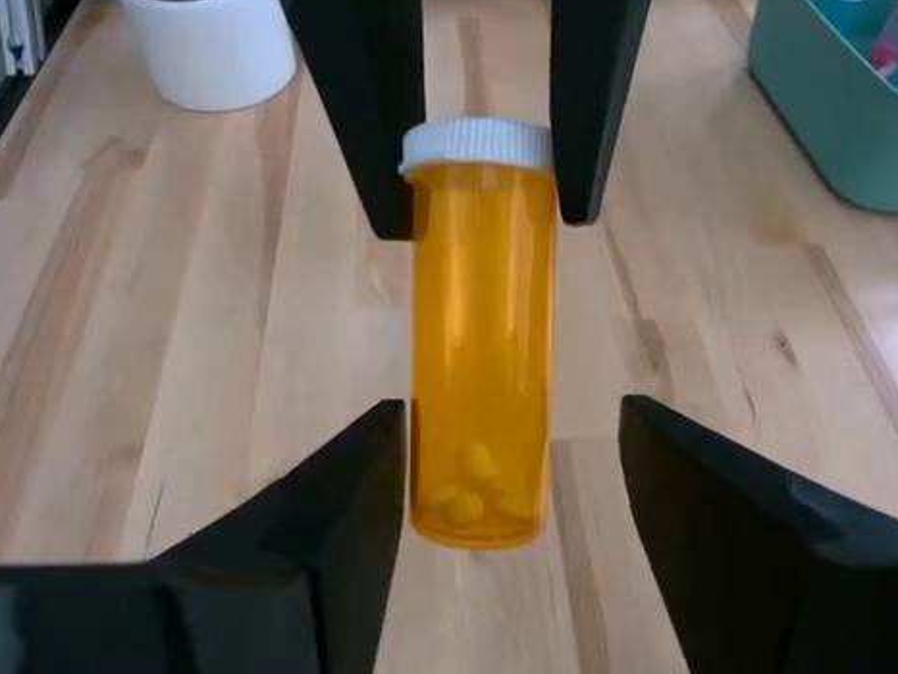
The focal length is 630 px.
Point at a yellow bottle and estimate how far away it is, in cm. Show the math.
Location: (476, 166)
Edges: (478, 117), (487, 547)
Span in the image = sqrt((487 - 478)**2 + (547 - 117)**2) = 430 px
True span ~ 6.6 cm
Depth = focal length * true span / span in the image = 630 * 6.6 / 430 = 9.7 cm
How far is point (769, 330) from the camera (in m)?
0.313
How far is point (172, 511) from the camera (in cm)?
25.6
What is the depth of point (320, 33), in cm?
9.8
